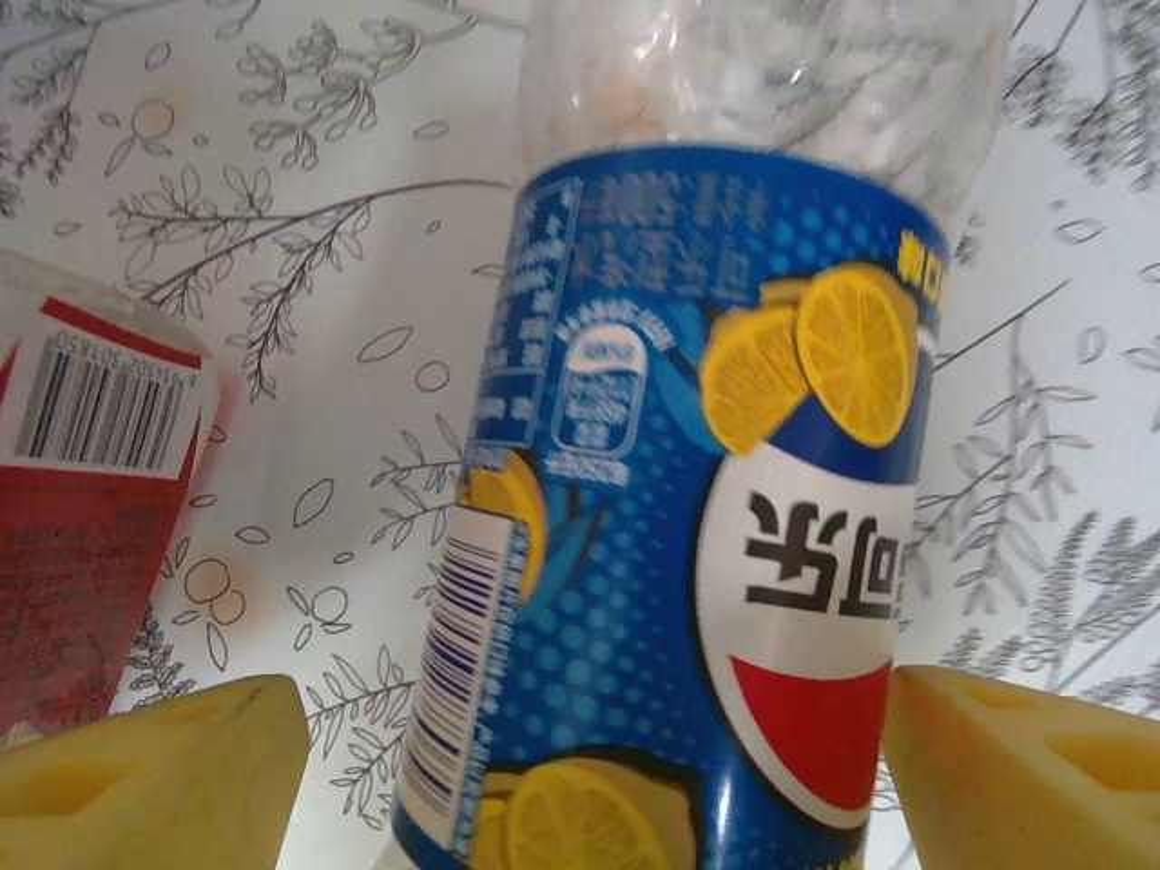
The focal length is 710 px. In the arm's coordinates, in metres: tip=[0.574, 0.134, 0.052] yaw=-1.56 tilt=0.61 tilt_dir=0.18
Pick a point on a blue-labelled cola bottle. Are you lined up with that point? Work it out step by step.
Blue-labelled cola bottle: pixel (689, 472)
Where the gripper would land if it went straight down: (594, 704)
Offset right in the picture ~ 0.013 m
Offset up in the picture ~ 0.028 m
Picture right, in the arm's axes = (cos(yaw), sin(yaw)) = (cos(-1.56), sin(-1.56)) = (0.011, -1.000)
Picture up, in the arm's axes = (-sin(yaw), cos(yaw)) = (1.000, 0.011)
Move = offset right * picture right + offset up * picture up = 0.013 * (0.011, -1.000) + 0.028 * (1.000, 0.011) = (0.028, -0.013) m
Target = tip + move = (0.574, 0.134) + (0.028, -0.013) = (0.602, 0.121) m
Length of the move = sqrt(0.028**2 + (-0.013)**2) = 0.031 m
Lined up (within 0.02 m)? 0.031 >= 0.02, so no
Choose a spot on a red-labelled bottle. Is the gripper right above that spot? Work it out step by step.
Red-labelled bottle: pixel (82, 546)
Where the gripper would land if it went straight down: (594, 704)
Offset right in the picture ~ -0.073 m
Offset up in the picture ~ 0.022 m
Picture right, in the arm's axes = (cos(yaw), sin(yaw)) = (cos(-1.56), sin(-1.56)) = (0.011, -1.000)
Picture up, in the arm's axes = (-sin(yaw), cos(yaw)) = (1.000, 0.011)
Move = offset right * picture right + offset up * picture up = -0.073 * (0.011, -1.000) + 0.022 * (1.000, 0.011) = (0.021, 0.073) m
Target = tip + move = (0.574, 0.134) + (0.021, 0.073) = (0.595, 0.207) m
Length of the move = sqrt(0.021**2 + 0.073**2) = 0.076 m
Lined up (within 0.02 m)? 0.076 >= 0.02, so no
